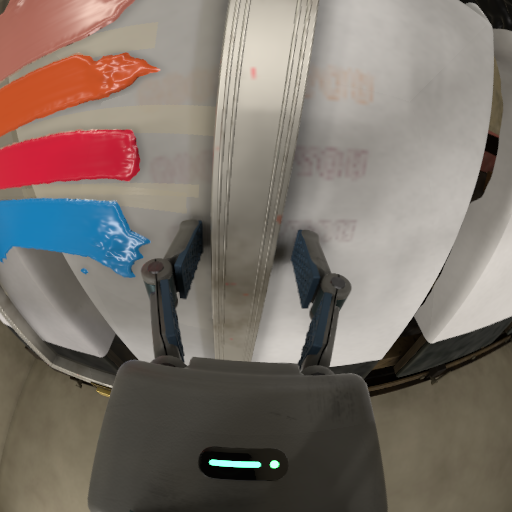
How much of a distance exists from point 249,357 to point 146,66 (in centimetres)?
23.5

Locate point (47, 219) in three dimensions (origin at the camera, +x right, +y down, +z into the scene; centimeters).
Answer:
(-17.2, -3.0, 13.1)

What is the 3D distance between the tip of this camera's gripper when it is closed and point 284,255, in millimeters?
33

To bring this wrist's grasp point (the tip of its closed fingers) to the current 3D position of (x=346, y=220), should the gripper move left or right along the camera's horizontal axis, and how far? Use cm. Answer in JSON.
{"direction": "right", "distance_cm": 6.4}

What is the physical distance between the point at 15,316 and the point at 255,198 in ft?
1.462

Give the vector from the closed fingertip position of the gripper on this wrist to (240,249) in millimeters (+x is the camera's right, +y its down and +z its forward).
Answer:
(-4, -1, -12)

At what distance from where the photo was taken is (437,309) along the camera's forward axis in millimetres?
251

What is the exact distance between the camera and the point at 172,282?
0.102 meters

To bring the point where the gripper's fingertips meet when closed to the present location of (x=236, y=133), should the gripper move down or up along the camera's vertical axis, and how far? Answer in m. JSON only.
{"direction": "up", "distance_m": 0.049}

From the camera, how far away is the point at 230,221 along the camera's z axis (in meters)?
0.114

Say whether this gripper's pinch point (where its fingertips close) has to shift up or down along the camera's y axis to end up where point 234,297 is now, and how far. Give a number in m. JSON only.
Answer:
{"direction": "down", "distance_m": 0.030}

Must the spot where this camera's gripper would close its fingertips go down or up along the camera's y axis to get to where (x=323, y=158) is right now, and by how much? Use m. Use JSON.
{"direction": "up", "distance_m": 0.051}

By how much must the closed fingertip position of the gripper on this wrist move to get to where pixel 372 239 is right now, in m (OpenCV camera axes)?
(0.088, -0.009, 0.012)

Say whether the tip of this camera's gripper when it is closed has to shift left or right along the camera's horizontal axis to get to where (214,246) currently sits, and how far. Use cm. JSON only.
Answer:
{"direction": "left", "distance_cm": 1.8}

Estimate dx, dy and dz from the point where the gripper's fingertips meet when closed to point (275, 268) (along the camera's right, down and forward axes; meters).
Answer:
(0.019, 0.012, 0.029)

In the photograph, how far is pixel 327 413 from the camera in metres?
0.045

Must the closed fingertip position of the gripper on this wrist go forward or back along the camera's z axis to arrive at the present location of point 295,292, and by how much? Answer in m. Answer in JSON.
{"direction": "forward", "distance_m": 0.045}

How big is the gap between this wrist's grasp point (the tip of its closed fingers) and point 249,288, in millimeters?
25

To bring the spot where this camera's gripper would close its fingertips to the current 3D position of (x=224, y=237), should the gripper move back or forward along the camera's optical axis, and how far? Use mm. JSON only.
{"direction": "back", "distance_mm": 17}

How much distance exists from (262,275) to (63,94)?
0.569ft
